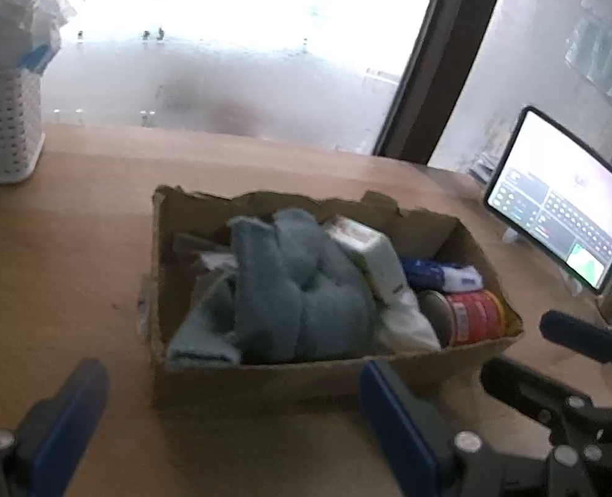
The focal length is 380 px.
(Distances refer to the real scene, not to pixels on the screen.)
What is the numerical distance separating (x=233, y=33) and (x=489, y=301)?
15.70 inches

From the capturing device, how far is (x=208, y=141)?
16.30 inches

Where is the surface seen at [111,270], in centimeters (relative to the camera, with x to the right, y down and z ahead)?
(-13.6, 1.5, 24.1)

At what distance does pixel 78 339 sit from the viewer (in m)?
0.196

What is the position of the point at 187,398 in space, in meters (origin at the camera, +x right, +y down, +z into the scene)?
(-0.058, 0.077, 0.176)

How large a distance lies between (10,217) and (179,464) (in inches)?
9.27

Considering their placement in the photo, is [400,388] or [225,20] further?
[225,20]

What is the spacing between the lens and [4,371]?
160 millimetres

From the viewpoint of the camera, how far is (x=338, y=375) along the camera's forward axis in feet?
0.607

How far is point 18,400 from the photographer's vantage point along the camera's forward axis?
15.3 cm

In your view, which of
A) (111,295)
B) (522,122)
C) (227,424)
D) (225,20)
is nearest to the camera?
(227,424)

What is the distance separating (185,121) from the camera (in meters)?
0.472

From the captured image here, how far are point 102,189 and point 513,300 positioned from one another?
0.440 meters

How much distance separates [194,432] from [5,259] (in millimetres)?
185

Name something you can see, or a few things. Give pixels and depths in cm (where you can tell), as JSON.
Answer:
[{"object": "red can", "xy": [474, 318], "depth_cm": 24.7}, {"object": "cardboard box", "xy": [314, 391], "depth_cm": 20.3}, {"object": "lit tablet", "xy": [564, 201]}, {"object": "blue-grey towel", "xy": [289, 293], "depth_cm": 17.9}]

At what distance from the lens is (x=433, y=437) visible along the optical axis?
79 mm

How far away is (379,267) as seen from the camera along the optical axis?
0.224 meters

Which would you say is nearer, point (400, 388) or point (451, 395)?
point (400, 388)
